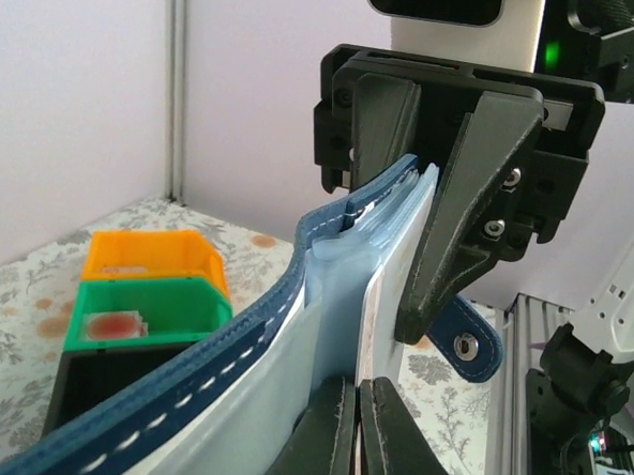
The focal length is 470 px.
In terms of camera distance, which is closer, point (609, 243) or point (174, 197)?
point (609, 243)

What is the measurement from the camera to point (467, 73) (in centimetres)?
15.3

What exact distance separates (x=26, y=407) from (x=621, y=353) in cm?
61.3

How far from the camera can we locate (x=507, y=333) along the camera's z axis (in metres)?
0.739

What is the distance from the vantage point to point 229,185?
960mm

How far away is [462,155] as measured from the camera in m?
0.131

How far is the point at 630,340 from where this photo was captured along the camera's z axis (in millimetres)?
443

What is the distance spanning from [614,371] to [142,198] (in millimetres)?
842

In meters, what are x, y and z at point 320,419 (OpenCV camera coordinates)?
(0.001, 0.028, 0.072)

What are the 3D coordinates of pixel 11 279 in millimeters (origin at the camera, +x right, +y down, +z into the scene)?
(-424, 59, 671)

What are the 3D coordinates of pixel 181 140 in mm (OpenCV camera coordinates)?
(-272, -196, 957)

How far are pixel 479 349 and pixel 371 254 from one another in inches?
3.11

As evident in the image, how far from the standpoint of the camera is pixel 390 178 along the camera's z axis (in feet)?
0.388

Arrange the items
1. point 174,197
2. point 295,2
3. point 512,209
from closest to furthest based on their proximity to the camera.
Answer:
1. point 512,209
2. point 295,2
3. point 174,197

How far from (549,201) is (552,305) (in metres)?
0.735

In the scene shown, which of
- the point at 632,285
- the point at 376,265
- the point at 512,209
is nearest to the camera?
the point at 376,265

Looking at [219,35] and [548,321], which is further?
[219,35]

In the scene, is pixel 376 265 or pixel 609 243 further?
pixel 609 243

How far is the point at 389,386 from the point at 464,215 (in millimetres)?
58

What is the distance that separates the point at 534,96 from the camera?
143mm

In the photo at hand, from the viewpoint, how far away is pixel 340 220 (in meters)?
0.102

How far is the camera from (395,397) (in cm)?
7.8

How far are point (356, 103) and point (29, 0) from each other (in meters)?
0.646
